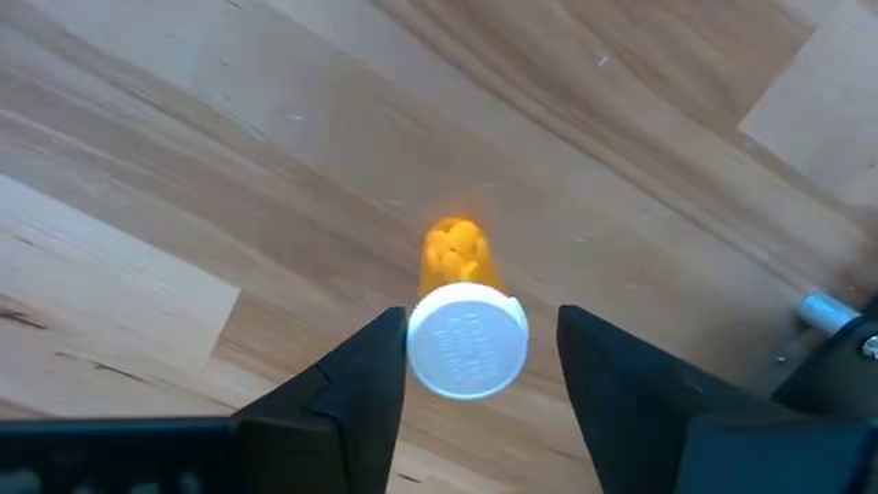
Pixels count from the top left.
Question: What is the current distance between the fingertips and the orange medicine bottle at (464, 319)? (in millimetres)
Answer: Approximately 17 mm.

